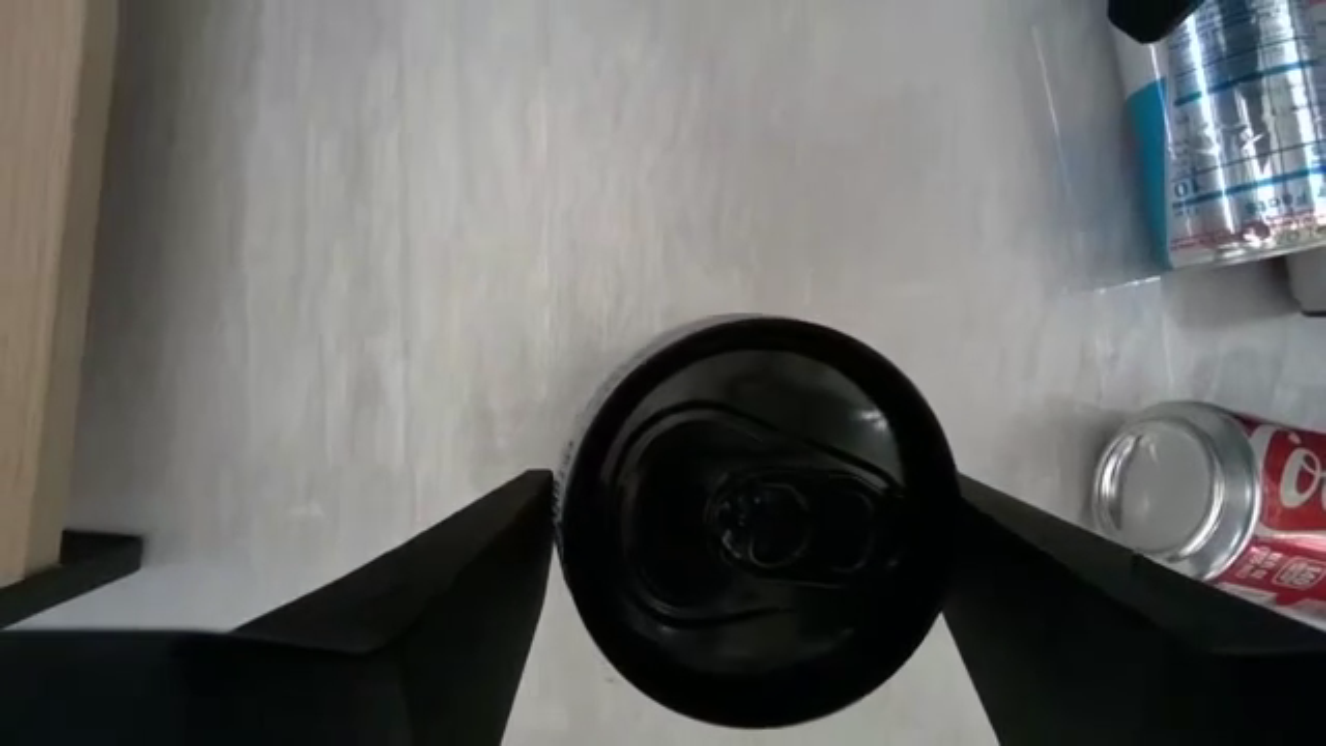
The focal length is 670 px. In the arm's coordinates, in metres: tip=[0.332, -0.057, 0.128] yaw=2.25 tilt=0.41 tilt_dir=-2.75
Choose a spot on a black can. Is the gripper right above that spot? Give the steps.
Black can: pixel (751, 517)
Going straight down, the gripper lands at: (730, 497)
Error right in the image ≈ -0.001 m
Error up in the image ≈ 0.000 m
Image right, in the arm's axes = (cos(yaw), sin(yaw)) = (cos(2.25), sin(2.25)) = (-0.628, 0.778)
Image up, in the arm's axes = (-sin(yaw), cos(yaw)) = (-0.778, -0.628)
Move = error right * image right + error up * image up = -0.001 * (-0.628, 0.778) + 0.000 * (-0.778, -0.628) = (0.001, -0.001) m
New position = tip + move = (0.332, -0.057) + (0.001, -0.001) = (0.333, -0.058) m
Distance to move = sqrt(0.001^2 + (-0.001)^2) = 0.001 m
Lined up (within 0.02 m)? 0.001 < 0.02, so yes
